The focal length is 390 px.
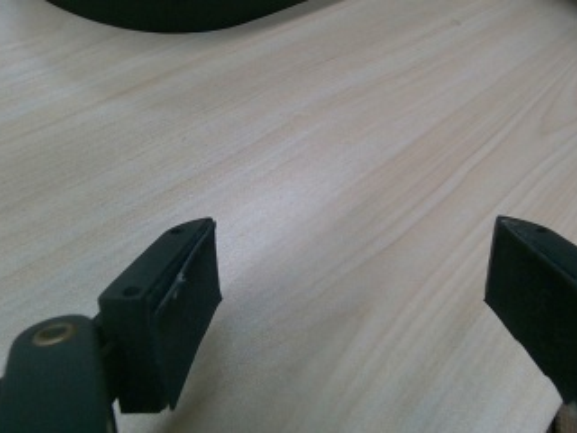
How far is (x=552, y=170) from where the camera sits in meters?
0.180

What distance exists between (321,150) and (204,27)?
0.078 metres

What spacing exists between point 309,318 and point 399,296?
3.4 cm

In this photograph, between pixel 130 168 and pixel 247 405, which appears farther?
pixel 130 168

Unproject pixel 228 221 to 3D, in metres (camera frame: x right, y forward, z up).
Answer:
(-0.021, 0.139, -0.002)

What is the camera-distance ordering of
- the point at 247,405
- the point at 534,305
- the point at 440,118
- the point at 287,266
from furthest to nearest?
the point at 440,118
the point at 287,266
the point at 247,405
the point at 534,305

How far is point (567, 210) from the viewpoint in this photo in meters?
0.169

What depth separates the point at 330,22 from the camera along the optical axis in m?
0.197

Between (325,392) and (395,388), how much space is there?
2.3 cm

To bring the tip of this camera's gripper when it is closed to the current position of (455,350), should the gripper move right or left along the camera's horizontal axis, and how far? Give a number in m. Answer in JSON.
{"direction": "right", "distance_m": 0.040}

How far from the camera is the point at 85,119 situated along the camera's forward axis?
14.8 cm

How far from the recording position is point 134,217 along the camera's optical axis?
0.441 ft

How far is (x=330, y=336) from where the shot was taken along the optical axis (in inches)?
5.00

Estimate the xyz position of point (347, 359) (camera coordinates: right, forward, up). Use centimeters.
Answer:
(1.9, 12.5, -4.6)

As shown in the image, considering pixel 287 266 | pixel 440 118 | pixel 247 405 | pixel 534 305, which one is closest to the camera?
pixel 534 305

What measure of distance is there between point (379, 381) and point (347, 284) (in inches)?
1.30

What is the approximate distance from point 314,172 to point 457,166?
6.7 centimetres

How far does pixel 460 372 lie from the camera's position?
0.128 m

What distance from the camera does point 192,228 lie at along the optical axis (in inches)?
3.57

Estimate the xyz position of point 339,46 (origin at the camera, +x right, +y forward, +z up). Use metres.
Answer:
(0.025, 0.190, 0.084)

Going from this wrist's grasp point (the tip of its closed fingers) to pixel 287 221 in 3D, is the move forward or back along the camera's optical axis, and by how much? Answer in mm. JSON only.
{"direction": "forward", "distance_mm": 31}

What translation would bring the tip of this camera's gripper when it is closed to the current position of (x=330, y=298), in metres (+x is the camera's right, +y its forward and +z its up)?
(-0.003, 0.020, -0.020)

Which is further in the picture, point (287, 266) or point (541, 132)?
point (541, 132)

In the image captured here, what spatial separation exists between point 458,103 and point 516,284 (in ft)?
0.434

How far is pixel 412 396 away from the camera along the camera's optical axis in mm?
123

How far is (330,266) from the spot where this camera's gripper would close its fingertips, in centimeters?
2.8

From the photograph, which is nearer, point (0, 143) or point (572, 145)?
point (0, 143)
